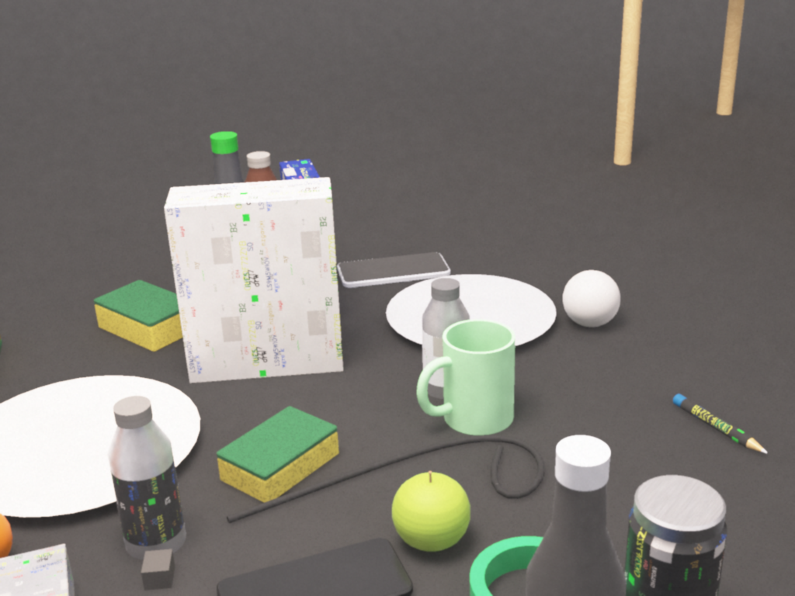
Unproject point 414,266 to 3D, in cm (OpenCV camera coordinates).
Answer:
(2.2, -4.2, 134.0)

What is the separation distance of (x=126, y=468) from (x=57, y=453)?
0.215 m

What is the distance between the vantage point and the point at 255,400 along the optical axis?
1064 mm

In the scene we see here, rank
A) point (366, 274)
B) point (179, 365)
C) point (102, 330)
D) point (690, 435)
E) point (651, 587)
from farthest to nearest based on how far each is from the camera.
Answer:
point (366, 274) → point (102, 330) → point (179, 365) → point (690, 435) → point (651, 587)

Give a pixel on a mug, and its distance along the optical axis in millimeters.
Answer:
(474, 377), 962 millimeters

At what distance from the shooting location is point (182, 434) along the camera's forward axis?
0.984 m

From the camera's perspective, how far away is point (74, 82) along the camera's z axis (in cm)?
238.1

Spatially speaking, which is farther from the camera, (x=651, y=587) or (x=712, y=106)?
(x=712, y=106)

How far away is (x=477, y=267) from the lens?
1350mm

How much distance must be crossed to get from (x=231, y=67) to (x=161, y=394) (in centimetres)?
156.9

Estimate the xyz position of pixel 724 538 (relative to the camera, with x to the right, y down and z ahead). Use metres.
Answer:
(0.226, 0.167, 0.690)

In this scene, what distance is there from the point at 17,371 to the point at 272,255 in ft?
1.119

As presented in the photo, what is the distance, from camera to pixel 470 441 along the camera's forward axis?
974 mm

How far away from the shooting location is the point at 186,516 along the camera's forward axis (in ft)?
2.922

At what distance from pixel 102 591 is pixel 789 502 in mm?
591

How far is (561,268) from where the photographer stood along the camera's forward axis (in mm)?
1339

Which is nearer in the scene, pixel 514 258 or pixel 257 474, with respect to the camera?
pixel 257 474

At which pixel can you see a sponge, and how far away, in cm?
(278, 454), 91.6 cm

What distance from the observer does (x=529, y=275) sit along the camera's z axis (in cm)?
132.0
